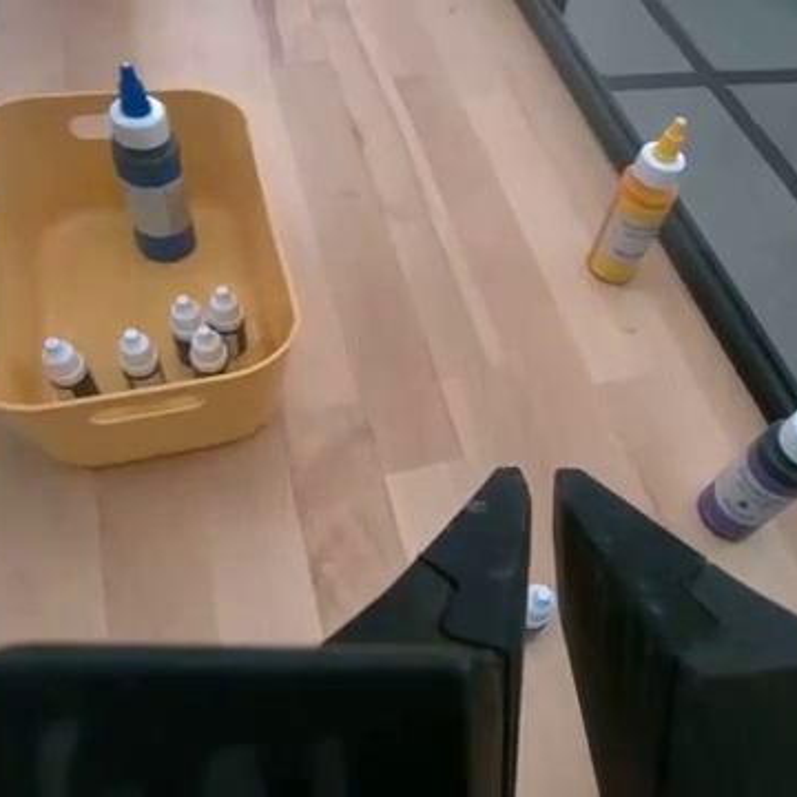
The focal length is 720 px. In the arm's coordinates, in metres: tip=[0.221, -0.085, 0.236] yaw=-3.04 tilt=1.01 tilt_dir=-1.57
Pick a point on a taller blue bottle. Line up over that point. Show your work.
Taller blue bottle: at (145, 142)
Where the gripper would land: (393, 783)
Offset right in the picture ≈ -0.154 m
Offset up in the picture ≈ 0.277 m
Picture right, in the arm's axes = (cos(yaw), sin(yaw)) = (cos(-3.04), sin(-3.04)) = (-0.995, -0.101)
Picture up, in the arm's axes = (-sin(yaw), cos(yaw)) = (0.101, -0.995)
Move = offset right × picture right + offset up × picture up = -0.154 × (-0.995, -0.101) + 0.277 × (0.101, -0.995) = (0.181, -0.260) m
Goal = tip + move = (0.221, -0.085) + (0.181, -0.260) = (0.402, -0.345) m
Length of the move = √(0.181² + (-0.260)²) = 0.317 m
Lined up before moving (within 0.02 m)? 0.317 ≥ 0.02, so no
